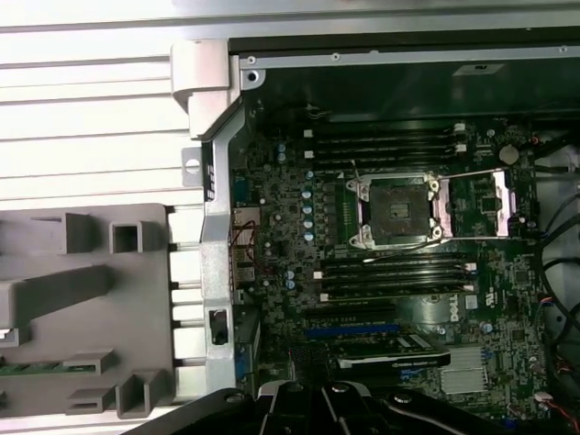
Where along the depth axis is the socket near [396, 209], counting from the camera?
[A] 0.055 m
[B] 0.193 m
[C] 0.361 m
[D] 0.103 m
C
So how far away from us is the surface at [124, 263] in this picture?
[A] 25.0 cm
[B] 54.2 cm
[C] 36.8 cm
C
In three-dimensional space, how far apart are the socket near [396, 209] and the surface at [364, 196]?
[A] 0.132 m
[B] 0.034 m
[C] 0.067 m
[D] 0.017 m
B
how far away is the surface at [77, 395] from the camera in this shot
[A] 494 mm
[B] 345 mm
B
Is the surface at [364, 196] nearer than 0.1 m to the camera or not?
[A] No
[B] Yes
A
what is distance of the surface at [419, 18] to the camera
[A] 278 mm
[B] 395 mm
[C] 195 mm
B
